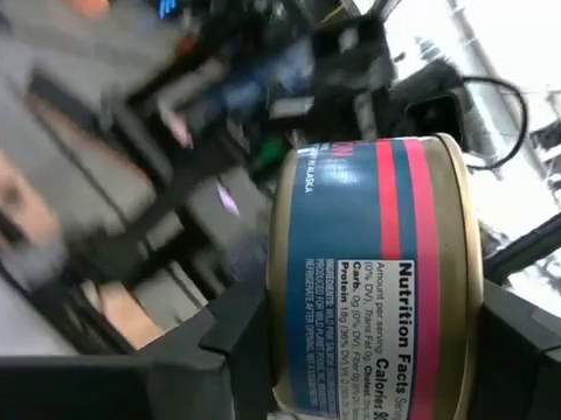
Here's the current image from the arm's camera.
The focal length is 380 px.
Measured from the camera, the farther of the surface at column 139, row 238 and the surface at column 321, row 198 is the surface at column 139, row 238.
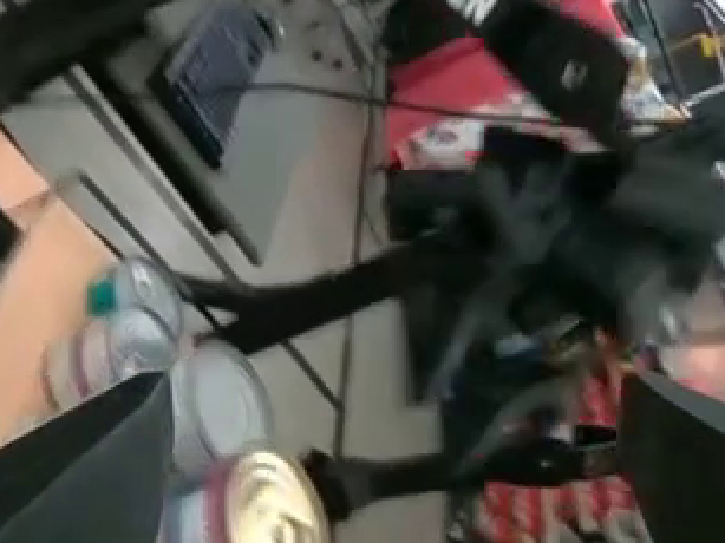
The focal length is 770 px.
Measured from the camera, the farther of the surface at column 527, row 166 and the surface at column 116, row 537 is the surface at column 527, row 166.
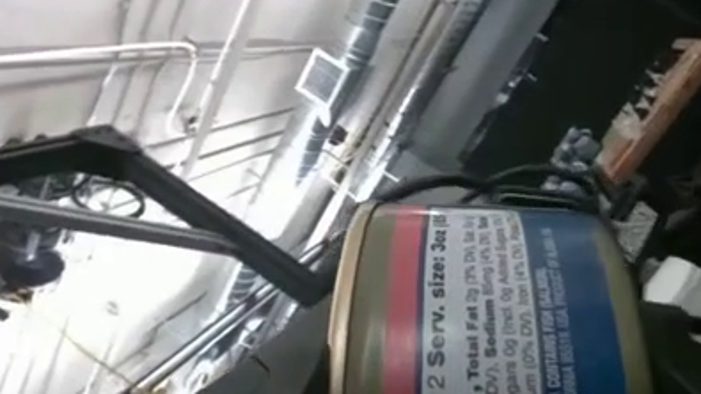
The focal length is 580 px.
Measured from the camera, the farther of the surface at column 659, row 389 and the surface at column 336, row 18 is the surface at column 336, row 18.
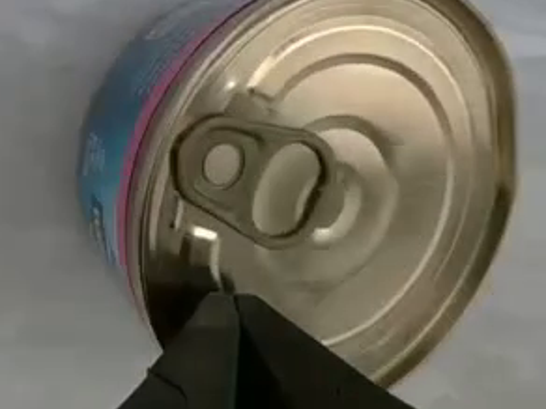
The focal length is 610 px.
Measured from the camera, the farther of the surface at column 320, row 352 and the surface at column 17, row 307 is the surface at column 17, row 307.
